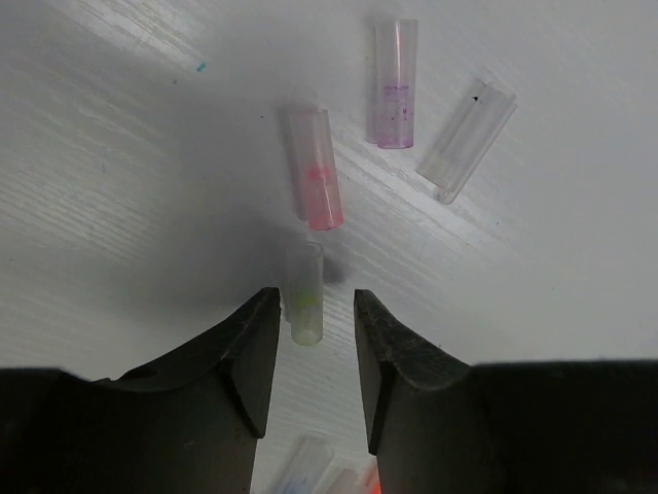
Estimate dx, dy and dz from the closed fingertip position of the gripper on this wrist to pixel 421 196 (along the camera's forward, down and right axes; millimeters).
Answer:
(2, -38, 39)

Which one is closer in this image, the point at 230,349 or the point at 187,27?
the point at 230,349

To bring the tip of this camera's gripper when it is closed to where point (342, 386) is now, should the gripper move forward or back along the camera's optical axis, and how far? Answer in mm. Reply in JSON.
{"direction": "forward", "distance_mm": 26}

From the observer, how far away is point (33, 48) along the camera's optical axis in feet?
0.351

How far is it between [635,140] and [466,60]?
0.295 feet

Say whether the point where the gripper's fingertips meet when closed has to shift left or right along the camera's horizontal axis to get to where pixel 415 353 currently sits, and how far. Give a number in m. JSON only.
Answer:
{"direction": "right", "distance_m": 0.024}

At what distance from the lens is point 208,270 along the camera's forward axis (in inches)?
5.56

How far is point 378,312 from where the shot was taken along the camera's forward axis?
0.116 meters

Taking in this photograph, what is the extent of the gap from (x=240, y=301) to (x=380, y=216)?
61 mm

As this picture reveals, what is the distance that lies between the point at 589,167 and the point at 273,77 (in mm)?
134

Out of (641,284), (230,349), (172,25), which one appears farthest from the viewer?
(641,284)

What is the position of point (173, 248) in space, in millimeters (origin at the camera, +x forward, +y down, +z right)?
(135, -1, -54)

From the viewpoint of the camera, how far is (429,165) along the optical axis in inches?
5.83

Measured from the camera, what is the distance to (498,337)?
189 millimetres

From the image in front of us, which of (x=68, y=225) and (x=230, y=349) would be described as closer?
(x=230, y=349)

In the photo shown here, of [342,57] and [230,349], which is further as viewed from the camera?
[342,57]

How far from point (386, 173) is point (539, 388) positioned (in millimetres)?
119

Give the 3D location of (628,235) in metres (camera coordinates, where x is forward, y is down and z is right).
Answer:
(0.187, -0.008, 0.139)

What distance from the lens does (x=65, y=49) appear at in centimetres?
10.9

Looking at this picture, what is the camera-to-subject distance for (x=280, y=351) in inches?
6.32

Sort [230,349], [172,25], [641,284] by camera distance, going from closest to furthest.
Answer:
[230,349] < [172,25] < [641,284]

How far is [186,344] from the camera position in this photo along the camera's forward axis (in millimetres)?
93

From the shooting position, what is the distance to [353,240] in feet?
0.496

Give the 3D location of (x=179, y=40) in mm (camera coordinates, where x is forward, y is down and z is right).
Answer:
(115, -61, -44)

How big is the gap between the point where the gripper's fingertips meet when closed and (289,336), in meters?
0.022

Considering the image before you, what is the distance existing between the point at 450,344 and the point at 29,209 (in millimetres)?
167

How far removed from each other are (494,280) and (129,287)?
14.6 centimetres
